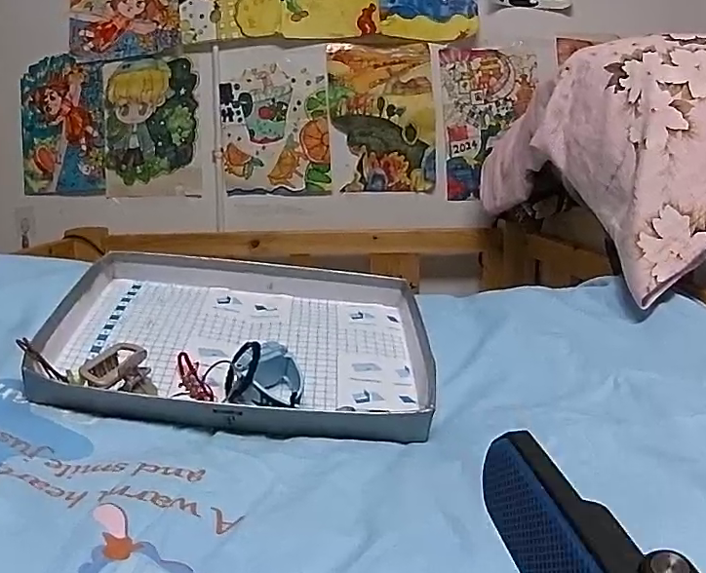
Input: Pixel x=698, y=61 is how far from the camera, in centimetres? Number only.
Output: 71.4
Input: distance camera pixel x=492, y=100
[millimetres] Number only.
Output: 1421
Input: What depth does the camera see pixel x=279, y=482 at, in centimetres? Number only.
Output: 38.2
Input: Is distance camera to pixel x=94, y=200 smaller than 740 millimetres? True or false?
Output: false
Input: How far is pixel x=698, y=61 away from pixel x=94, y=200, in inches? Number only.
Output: 54.8
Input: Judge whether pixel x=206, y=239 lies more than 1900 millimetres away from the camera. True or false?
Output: false
